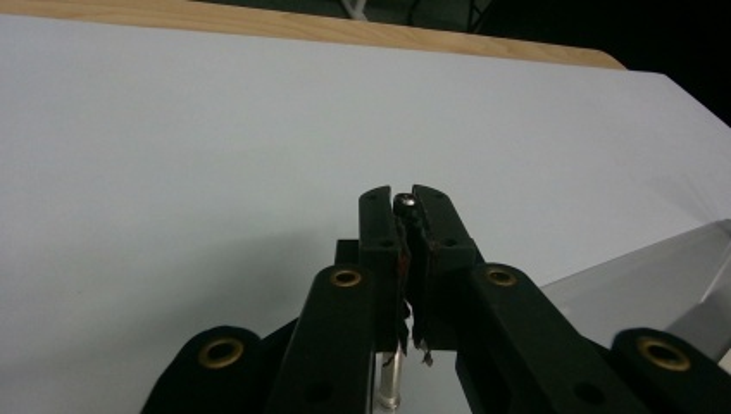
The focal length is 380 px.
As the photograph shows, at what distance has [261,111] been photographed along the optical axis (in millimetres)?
187

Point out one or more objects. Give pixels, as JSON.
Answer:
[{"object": "upright metal pin", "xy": [406, 200]}]

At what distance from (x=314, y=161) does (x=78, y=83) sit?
0.106 metres

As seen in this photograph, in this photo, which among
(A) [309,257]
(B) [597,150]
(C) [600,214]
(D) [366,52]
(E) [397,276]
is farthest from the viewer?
(B) [597,150]

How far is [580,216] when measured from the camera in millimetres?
222

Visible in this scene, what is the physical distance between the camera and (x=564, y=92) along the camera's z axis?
332mm

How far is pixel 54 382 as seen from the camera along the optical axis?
97 mm

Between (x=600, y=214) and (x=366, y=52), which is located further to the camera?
(x=366, y=52)

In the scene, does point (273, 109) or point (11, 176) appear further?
point (273, 109)

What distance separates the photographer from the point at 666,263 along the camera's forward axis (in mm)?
222

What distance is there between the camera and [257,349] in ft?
0.187

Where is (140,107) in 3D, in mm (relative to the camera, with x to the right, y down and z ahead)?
(-99, -44, 163)

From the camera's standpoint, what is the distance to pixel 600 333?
0.170 meters

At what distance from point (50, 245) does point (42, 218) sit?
0.45 inches

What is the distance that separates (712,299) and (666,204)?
3.06 inches

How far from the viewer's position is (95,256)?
0.120 meters

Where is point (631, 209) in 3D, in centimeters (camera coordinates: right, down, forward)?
(17.7, 0.1, 24.7)

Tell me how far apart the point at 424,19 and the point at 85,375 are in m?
2.135
